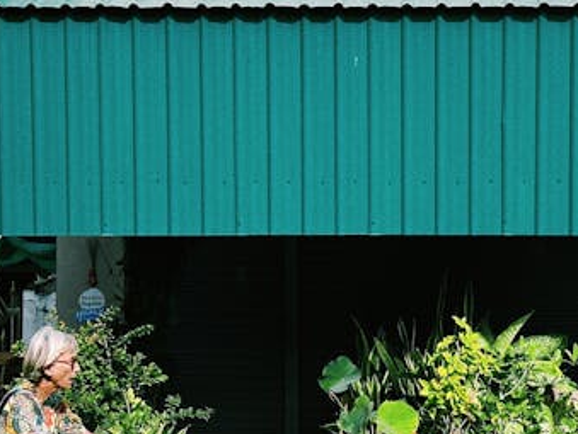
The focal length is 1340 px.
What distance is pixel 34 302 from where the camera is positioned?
27704 millimetres

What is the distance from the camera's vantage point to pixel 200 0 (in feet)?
30.6

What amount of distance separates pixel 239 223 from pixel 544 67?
232 cm

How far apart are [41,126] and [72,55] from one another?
1.74 ft

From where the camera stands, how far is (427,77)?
9008 millimetres

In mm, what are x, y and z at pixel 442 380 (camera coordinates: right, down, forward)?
(1031, 1102, 8973)

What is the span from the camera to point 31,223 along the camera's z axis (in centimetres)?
929

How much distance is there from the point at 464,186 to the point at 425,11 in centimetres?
121

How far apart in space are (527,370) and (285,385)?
8.60 feet

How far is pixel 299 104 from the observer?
9.12m

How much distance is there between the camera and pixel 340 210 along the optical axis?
912 cm

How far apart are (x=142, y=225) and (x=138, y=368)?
142cm

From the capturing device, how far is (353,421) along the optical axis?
9.16 m

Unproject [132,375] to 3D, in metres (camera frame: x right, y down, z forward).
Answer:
(-1.15, 1.17, 10.02)

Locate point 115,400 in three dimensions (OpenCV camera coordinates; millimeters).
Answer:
(-1258, 1340, 9901)

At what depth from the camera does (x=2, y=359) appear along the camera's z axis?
9.54m

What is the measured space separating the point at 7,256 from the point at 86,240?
7321 mm

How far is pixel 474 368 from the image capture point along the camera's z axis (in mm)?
8931
